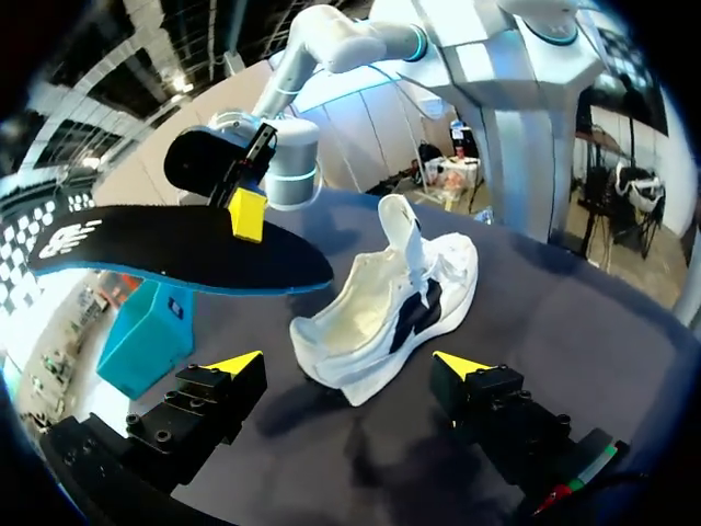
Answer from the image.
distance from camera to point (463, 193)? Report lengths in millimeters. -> 2004 mm
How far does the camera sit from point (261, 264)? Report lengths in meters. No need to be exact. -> 0.13 m
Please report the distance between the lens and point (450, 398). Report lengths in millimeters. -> 82 mm
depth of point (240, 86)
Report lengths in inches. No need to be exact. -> 57 in
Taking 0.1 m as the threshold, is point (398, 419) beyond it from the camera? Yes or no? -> yes
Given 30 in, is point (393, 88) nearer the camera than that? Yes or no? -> no
